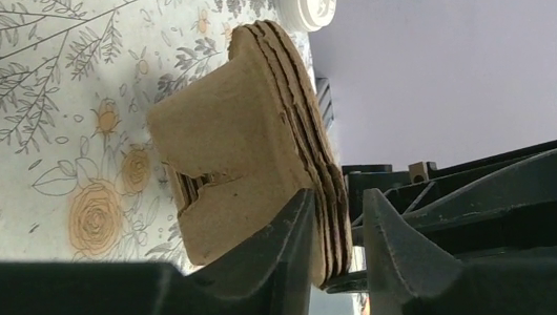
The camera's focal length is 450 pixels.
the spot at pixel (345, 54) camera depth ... 75.9 cm
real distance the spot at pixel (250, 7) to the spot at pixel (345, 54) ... 32.7 cm
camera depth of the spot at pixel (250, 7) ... 46.5 cm
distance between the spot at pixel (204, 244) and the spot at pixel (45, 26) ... 13.5 cm
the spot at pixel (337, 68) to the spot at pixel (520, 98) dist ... 31.3 cm
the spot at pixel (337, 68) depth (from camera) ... 77.7 cm
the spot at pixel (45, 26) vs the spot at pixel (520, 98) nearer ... the spot at pixel (45, 26)
